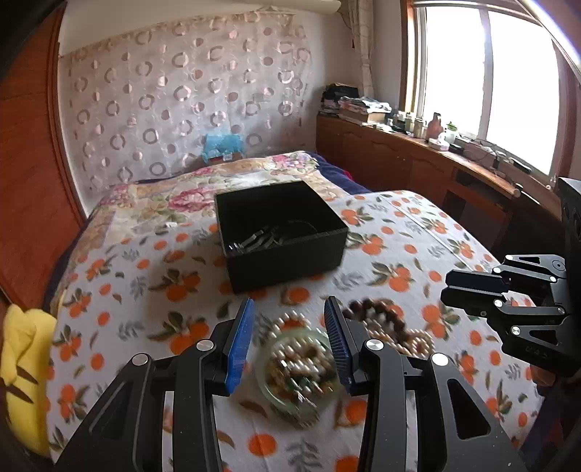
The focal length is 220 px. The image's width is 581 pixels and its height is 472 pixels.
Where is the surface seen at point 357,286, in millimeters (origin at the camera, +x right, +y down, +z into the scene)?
(75, 44, 239)

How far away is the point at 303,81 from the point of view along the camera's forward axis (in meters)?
1.707

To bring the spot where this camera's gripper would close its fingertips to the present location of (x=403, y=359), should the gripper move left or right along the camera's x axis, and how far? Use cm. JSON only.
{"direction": "right", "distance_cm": 4.2}

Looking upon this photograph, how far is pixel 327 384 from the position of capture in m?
0.151

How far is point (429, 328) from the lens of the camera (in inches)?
7.53

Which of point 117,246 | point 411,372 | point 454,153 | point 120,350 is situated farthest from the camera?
point 454,153

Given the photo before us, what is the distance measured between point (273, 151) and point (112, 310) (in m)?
2.109

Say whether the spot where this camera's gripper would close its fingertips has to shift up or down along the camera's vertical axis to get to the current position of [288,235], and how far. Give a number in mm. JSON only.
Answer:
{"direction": "up", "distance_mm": 51}

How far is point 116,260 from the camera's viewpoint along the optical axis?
0.257 metres

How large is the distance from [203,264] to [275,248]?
0.363 ft

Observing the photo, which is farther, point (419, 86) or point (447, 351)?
point (419, 86)

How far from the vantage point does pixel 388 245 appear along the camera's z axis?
0.295 meters

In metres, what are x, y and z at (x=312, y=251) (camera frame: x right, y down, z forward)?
(0.022, 0.005, 0.223)

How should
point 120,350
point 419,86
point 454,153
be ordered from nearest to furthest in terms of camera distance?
1. point 120,350
2. point 454,153
3. point 419,86

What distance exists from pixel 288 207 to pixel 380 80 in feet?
6.958

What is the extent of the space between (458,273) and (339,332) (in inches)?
5.23

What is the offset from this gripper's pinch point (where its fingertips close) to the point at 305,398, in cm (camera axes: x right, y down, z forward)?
(1.2, 7.9, 1.0)

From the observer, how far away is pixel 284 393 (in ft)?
0.481

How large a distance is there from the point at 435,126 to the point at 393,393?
1710mm

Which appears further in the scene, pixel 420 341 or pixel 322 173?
pixel 322 173

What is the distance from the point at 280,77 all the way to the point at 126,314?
2156 mm

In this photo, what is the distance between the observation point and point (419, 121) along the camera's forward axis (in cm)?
128.2

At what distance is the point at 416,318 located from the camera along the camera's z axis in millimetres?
203

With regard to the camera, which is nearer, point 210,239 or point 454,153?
point 210,239

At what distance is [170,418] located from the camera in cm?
12.2

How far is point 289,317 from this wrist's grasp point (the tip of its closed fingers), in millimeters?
79

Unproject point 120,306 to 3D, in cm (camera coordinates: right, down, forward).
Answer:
(-20.0, 7.0, 20.0)
